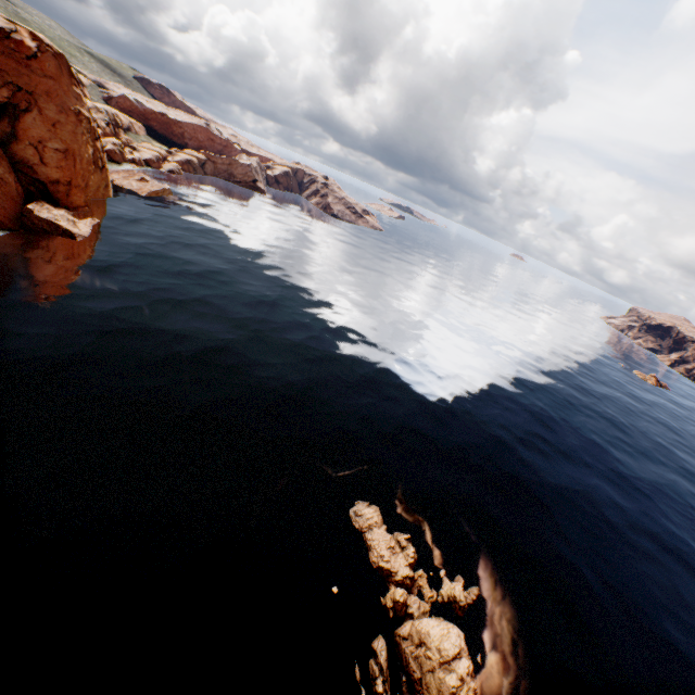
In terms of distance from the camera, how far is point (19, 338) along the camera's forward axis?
88.7ft

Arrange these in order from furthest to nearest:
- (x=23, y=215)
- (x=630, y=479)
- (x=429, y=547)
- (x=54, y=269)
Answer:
(x=630, y=479)
(x=23, y=215)
(x=54, y=269)
(x=429, y=547)

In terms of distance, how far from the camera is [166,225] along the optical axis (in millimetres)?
59406

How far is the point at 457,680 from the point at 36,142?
66.8 m

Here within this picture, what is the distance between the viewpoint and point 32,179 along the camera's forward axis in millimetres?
44031

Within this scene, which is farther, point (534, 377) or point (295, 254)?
point (295, 254)

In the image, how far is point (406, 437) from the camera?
34688 mm

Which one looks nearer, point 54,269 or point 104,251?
point 54,269

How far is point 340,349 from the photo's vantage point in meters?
45.0

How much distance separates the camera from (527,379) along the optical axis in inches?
2408

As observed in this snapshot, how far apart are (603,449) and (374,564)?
1716 inches

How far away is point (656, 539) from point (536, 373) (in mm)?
34235

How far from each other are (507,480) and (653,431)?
1893 inches

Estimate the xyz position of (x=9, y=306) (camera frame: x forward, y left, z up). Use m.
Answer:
(29.52, 28.73, 3.46)

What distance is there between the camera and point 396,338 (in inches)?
2170

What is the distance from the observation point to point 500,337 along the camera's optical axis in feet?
254

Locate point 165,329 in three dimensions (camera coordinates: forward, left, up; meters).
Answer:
(34.78, 18.21, 1.79)

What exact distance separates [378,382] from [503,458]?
15837 millimetres

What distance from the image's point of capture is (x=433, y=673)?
55.8 feet

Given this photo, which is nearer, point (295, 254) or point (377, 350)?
point (377, 350)

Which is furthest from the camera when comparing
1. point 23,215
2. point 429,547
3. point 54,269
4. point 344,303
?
point 344,303

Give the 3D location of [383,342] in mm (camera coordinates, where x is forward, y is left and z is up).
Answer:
(51844, -5427, 729)

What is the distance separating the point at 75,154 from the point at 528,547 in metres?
70.0
